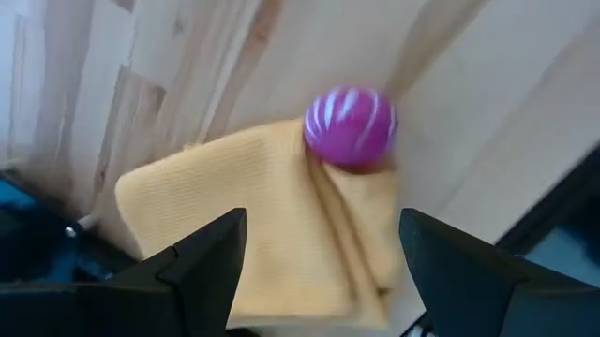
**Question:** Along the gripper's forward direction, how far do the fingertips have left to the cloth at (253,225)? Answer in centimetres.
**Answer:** around 10.5 centimetres

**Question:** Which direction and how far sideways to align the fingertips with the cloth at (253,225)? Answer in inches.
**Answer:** left by 1.9 inches

